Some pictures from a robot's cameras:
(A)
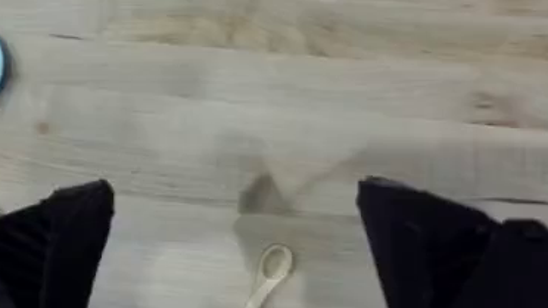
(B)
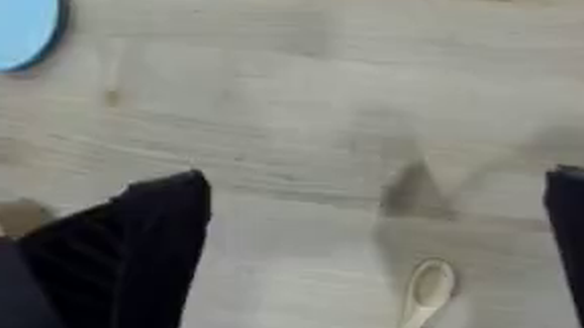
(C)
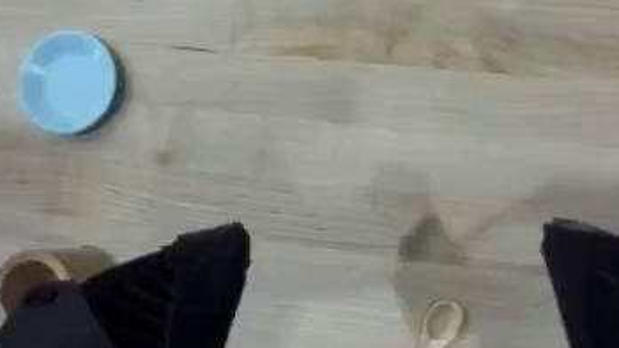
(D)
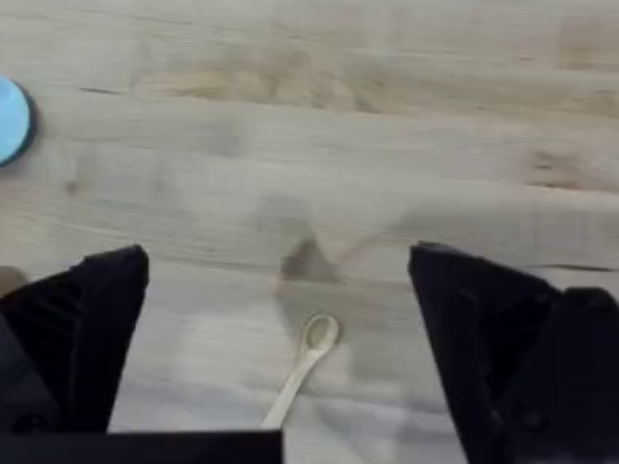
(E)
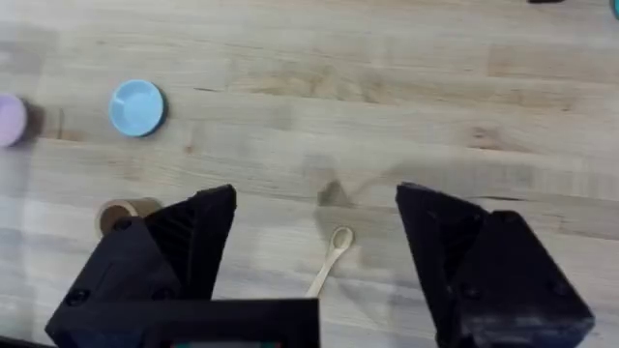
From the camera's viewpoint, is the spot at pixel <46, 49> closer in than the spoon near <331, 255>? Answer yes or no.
no

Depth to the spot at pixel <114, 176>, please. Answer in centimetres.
roughly 49.6 cm

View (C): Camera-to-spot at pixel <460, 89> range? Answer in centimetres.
roughly 45.0 cm

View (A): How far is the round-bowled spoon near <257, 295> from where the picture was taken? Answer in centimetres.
roughly 44.9 cm

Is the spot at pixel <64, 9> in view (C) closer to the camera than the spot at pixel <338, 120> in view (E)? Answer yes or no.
no

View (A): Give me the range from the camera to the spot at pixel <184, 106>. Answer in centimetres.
roughly 46.4 cm

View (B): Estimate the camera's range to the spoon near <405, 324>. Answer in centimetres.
roughly 44.8 cm

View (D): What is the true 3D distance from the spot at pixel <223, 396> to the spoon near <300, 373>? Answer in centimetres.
roughly 6.5 cm

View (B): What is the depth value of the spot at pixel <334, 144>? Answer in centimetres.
roughly 46.3 cm

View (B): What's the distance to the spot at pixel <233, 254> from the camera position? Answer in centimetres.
roughly 47.6 cm

